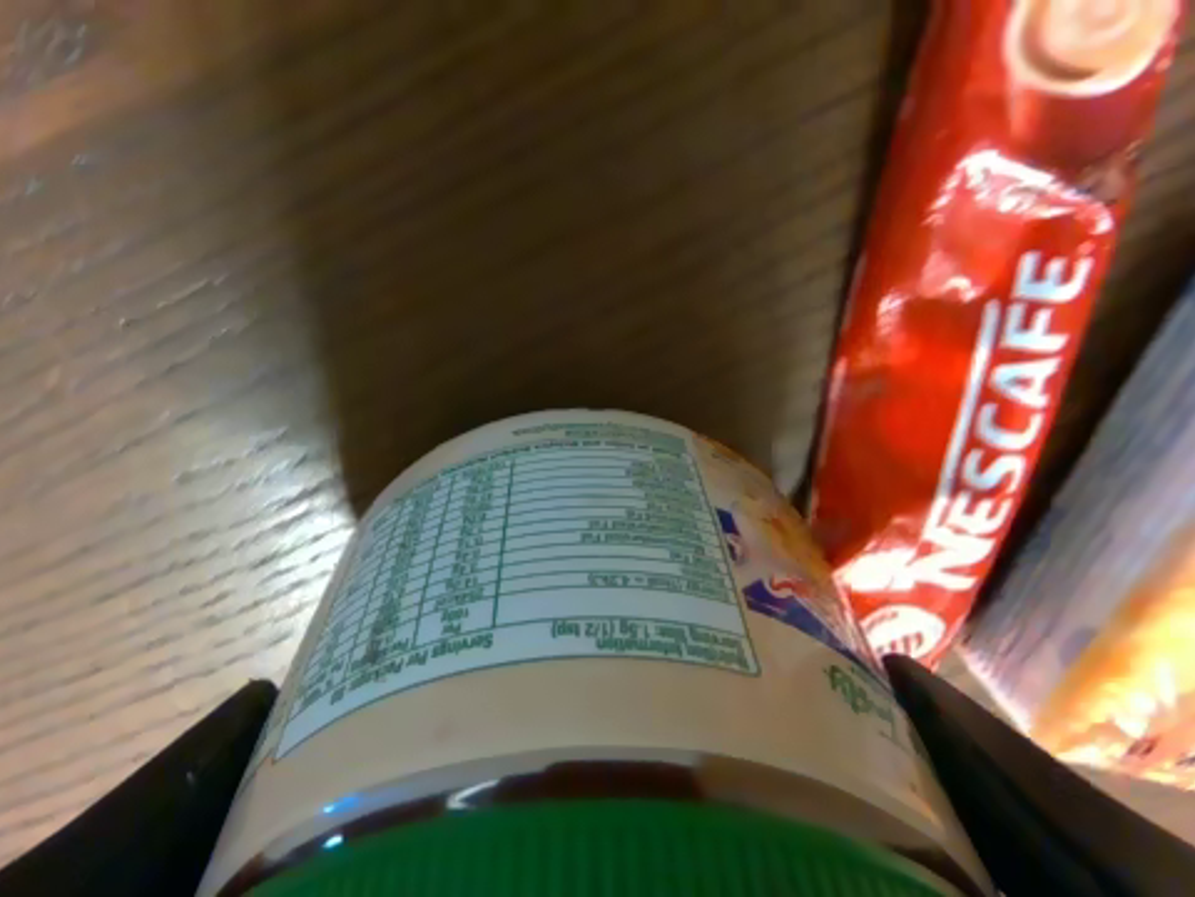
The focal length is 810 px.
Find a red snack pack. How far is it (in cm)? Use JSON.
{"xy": [1039, 71], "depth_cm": 8.8}
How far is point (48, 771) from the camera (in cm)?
13.4
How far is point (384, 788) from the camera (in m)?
0.057
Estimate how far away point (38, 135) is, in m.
0.095
